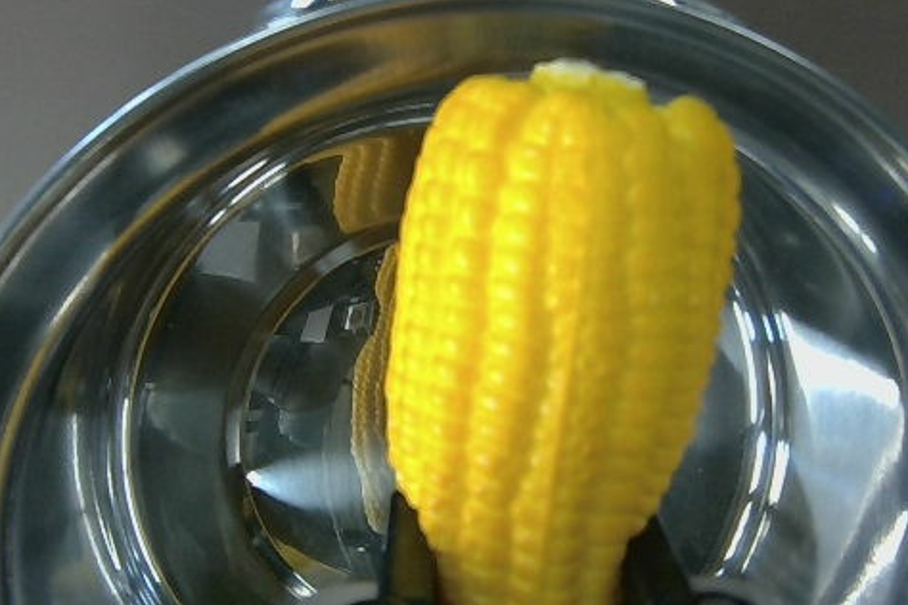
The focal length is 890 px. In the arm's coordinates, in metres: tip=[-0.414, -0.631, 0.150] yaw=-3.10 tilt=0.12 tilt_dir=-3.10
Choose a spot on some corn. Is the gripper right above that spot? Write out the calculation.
Corn: at (571, 213)
Spot straight below the gripper: (516, 543)
Gap right in the image ≈ 0.002 m
Gap up in the image ≈ 0.063 m
Image right, in the arm's axes = (cos(yaw), sin(yaw)) = (cos(-3.10), sin(-3.10)) = (-0.999, -0.042)
Image up, in the arm's axes = (-sin(yaw), cos(yaw)) = (0.042, -0.999)
Move = gap right × image right + gap up × image up = 0.002 × (-0.999, -0.042) + 0.063 × (0.042, -0.999) = (0.001, -0.063) m
Goal = tip + move = (-0.414, -0.631) + (0.001, -0.063) = (-0.413, -0.694) m
Length of the move = √(0.001² + (-0.063)²) = 0.063 m
Lined up (within 0.02 m)? 0.063 ≥ 0.02, so no
